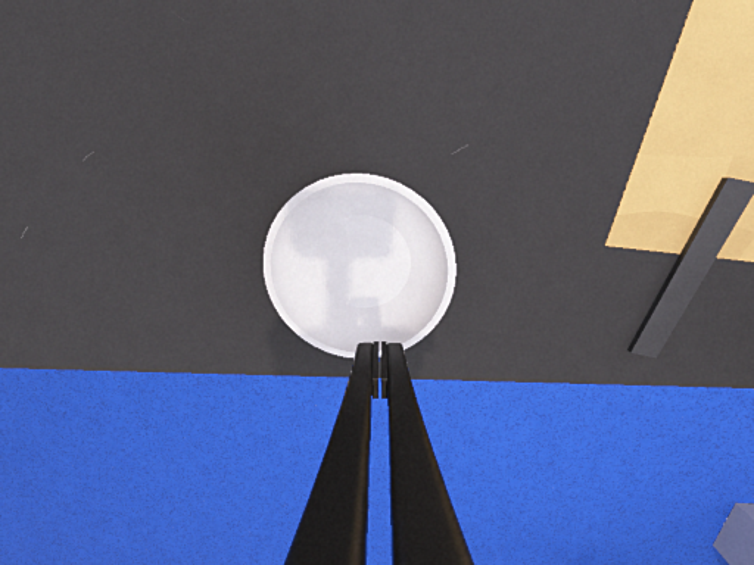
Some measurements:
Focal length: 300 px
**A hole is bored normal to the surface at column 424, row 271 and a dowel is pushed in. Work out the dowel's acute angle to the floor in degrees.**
Roughly 48 degrees

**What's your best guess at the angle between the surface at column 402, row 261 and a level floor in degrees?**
Roughly 1 degree

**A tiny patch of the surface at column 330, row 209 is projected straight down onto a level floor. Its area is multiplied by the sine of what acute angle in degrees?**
Roughly 49 degrees

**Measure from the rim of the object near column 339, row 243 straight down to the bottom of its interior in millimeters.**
Roughly 22 mm

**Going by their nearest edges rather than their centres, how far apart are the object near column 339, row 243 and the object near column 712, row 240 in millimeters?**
Roughly 125 mm

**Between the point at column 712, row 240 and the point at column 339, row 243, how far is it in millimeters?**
Roughly 199 mm

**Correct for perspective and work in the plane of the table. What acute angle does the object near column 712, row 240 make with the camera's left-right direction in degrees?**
Roughly 79 degrees

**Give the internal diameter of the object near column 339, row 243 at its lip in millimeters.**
Roughly 90 mm

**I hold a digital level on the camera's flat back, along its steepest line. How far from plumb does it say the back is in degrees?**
Roughly 70 degrees

